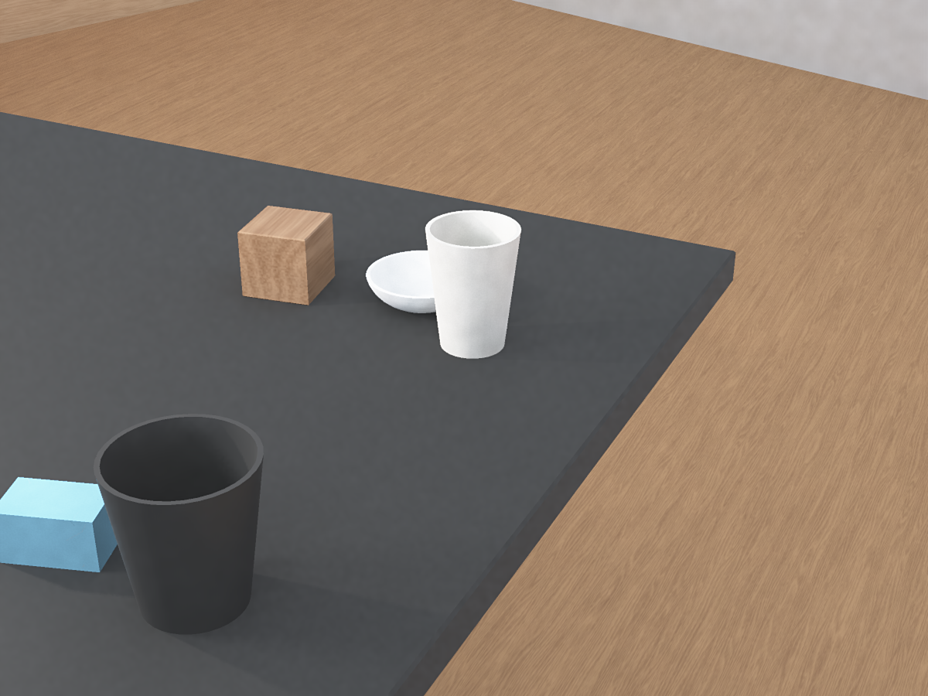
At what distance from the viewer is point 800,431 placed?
2316 mm

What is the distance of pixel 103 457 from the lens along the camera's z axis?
0.693 metres

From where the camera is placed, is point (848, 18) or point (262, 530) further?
point (848, 18)

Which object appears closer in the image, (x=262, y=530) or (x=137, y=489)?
(x=137, y=489)

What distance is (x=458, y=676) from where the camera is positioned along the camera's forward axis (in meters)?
1.780

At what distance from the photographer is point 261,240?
1029 mm

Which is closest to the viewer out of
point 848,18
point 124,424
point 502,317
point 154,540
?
point 154,540

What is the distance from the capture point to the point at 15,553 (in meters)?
0.756

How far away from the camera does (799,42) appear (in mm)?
4141

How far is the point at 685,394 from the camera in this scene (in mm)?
2427

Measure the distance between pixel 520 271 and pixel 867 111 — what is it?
9.790 ft

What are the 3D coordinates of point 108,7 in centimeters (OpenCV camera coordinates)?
(-120.9, -115.9, 463.0)

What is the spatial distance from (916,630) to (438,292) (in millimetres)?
1188

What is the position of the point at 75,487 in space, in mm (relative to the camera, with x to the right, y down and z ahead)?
(-219, 79, 767)

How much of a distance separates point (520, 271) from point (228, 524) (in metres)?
0.478

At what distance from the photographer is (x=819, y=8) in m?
4.055

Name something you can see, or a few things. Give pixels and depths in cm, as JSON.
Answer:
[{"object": "cup", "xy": [187, 538], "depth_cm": 66.8}, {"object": "block", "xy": [55, 525], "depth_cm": 74.2}]

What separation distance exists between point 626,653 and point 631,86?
2507 millimetres
